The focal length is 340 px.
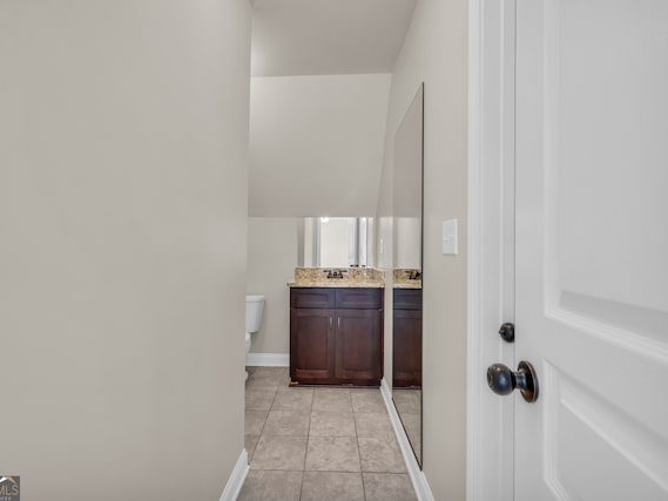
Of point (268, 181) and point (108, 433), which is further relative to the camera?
point (268, 181)

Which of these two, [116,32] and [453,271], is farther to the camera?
[453,271]

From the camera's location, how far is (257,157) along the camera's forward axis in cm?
312

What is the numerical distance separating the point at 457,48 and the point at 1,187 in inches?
51.6

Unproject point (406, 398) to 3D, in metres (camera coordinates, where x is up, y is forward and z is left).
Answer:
(-0.86, 1.99, -0.42)

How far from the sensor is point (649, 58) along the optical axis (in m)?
0.48

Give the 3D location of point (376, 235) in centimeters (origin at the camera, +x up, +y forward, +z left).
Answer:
(16, 347, -42)

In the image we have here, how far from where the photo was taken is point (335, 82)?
8.94ft

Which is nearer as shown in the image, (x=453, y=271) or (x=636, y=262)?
(x=636, y=262)

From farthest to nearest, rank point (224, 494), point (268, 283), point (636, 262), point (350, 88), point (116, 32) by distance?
1. point (268, 283)
2. point (350, 88)
3. point (224, 494)
4. point (116, 32)
5. point (636, 262)

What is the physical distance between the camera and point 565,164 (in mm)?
653

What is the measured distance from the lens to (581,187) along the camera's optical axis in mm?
610

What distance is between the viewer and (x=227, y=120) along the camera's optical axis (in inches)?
56.5

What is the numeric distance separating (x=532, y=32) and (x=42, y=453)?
129cm

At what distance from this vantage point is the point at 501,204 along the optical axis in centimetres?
92

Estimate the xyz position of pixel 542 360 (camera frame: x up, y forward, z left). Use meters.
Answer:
(-0.23, 0.73, -0.44)

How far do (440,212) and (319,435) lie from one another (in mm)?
1588

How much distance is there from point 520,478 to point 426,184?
3.77ft

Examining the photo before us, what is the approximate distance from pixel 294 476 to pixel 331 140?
2.51 m

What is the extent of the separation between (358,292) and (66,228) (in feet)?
8.31

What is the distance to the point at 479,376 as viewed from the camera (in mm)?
959

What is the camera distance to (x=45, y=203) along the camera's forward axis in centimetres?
56

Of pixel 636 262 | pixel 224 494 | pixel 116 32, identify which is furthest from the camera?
pixel 224 494
